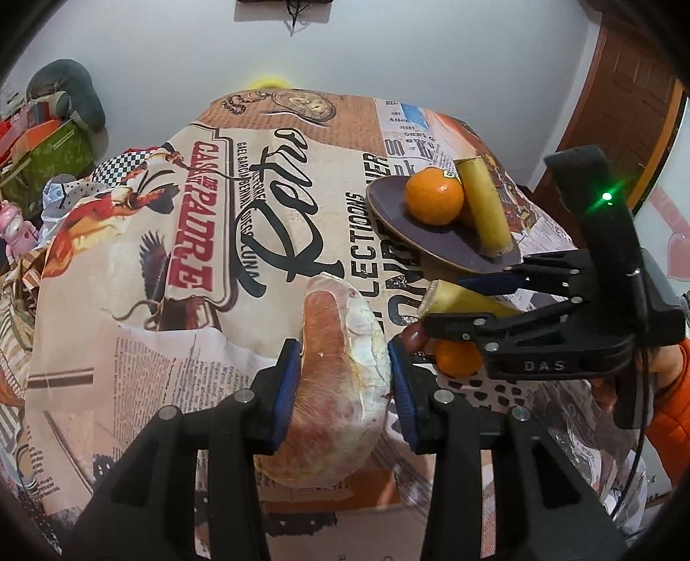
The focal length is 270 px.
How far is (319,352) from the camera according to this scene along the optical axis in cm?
11.3

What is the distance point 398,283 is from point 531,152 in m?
2.210

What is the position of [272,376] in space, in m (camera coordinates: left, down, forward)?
(0.026, 0.036, 0.089)

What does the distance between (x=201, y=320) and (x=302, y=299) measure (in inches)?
2.98

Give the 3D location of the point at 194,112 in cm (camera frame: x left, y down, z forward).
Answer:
(70.7, -77.8, 91.8)

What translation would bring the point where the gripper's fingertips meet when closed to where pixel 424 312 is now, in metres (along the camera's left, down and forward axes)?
(-0.061, -0.008, 0.064)

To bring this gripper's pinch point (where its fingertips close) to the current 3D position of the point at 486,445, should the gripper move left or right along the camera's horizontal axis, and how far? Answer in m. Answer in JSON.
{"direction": "right", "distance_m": 0.043}

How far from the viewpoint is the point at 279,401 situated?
7.8 centimetres

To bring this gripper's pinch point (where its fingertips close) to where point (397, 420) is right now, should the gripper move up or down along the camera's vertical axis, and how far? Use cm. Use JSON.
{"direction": "down", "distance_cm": 5.3}

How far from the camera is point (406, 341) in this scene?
179 millimetres

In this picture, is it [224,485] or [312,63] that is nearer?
[224,485]

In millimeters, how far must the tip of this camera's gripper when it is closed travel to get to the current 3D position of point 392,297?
91

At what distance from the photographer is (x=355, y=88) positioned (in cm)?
105.6

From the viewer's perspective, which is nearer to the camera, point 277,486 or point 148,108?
point 277,486

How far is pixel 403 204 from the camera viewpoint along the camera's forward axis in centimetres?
29.6

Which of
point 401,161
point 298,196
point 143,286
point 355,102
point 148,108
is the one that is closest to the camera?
point 143,286

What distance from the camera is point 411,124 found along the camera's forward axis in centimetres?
46.9

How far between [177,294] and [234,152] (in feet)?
0.785

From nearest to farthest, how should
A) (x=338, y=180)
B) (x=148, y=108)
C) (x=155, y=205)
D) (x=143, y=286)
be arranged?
(x=143, y=286) → (x=155, y=205) → (x=338, y=180) → (x=148, y=108)

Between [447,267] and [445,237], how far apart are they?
0.045m

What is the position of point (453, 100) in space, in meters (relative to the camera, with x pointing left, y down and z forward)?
(-0.618, -1.010, 1.174)

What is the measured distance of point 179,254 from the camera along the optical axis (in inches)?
6.99

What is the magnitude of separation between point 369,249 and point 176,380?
18.9 cm

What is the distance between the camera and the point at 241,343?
16.2 centimetres

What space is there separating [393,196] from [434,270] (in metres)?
0.107

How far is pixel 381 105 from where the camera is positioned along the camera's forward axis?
515 millimetres

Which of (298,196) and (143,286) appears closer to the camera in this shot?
(143,286)
